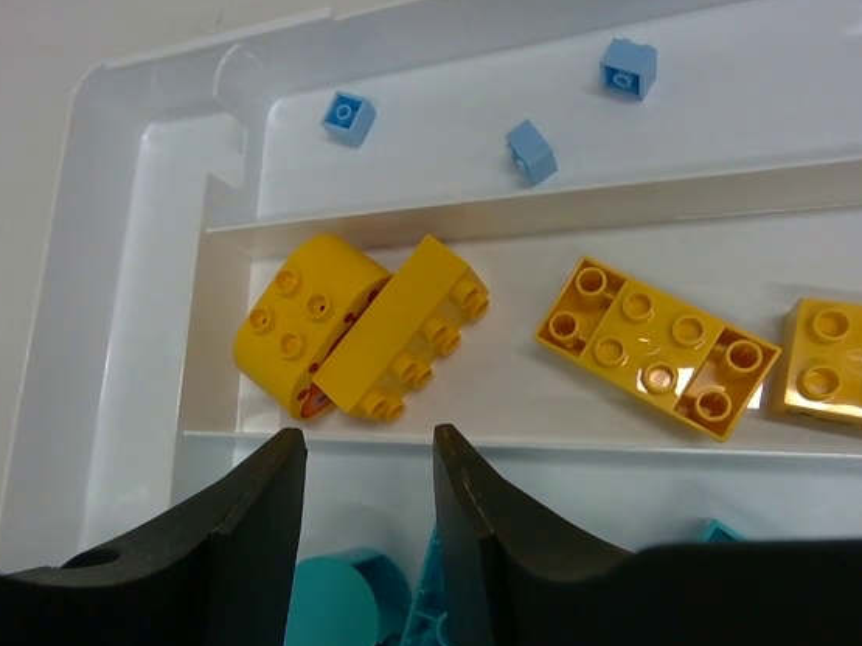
The small blue lego at column 530, row 149 is fixed in place; which horizontal direction should the tiny light blue brick at column 350, row 115 be shifted to reach it? -> right
To get to the light blue lego at column 626, row 61 in this view, which way must the tiny light blue brick at column 350, row 115 slide, left or right? -> right
In the robot's view, is the light blue lego at column 626, row 61 narrower than 0.31 in? -> no
